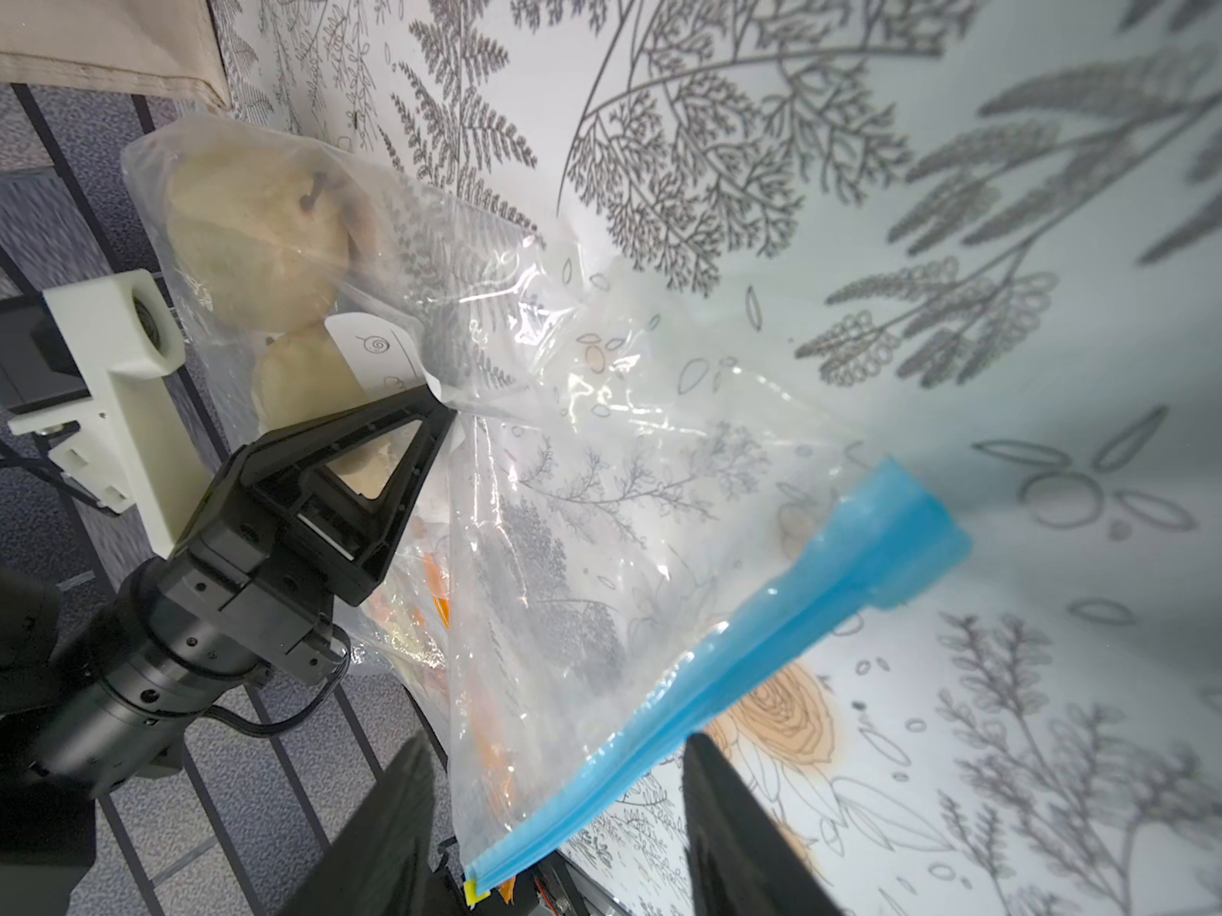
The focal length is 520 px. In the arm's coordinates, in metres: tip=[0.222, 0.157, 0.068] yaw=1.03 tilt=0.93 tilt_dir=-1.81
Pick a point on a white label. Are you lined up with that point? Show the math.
White label: at (375, 345)
Spot straight below the gripper: (756, 588)
Error right in the picture ≈ -0.161 m
Error up in the picture ≈ 0.000 m
Picture right, in the arm's axes = (cos(yaw), sin(yaw)) = (cos(1.03), sin(1.03)) = (0.515, 0.857)
Picture up, in the arm's axes = (-sin(yaw), cos(yaw)) = (-0.857, 0.515)
Move = error right × picture right + error up × picture up = -0.161 × (0.515, 0.857) + 0.000 × (-0.857, 0.515) = (-0.083, -0.138) m
Target = tip + move = (0.222, 0.157) + (-0.083, -0.138) = (0.139, 0.019) m
Length of the move = √((-0.083)² + (-0.138)²) = 0.161 m
Lined up (within 0.02 m)? 0.161 ≥ 0.02, so no
